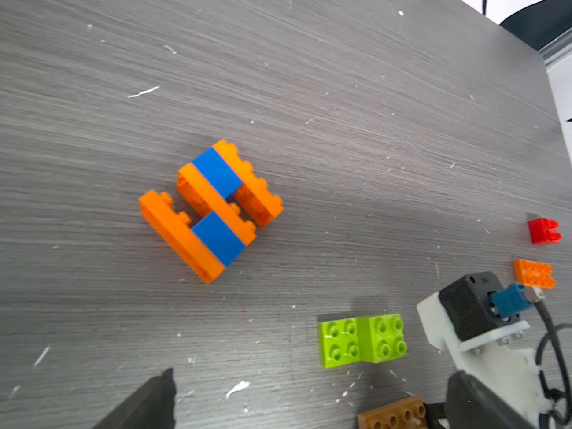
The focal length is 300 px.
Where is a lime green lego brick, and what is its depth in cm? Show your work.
Pixel: (382, 343)
Edge pixels: (358, 342), (403, 335)
Size in the image = √((403 - 358)² + (342 - 335)²) = 46 px
True size ≈ 3.6 cm
Depth = focal length · true size / size in the image = 300 · 3.6 / 46 = 23.5 cm
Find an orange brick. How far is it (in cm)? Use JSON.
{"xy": [532, 272], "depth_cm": 37.9}
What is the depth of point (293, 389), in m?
0.220
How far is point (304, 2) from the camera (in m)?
0.330
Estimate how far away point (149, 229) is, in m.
0.204
